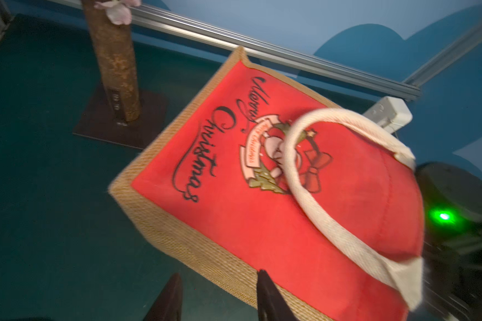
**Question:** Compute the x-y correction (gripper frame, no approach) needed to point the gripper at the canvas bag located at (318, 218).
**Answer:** 9.6 cm right, then 3.7 cm down

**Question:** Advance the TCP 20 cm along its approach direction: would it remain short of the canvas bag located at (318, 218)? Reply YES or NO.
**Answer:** NO

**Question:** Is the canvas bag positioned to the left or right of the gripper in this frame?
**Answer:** Right

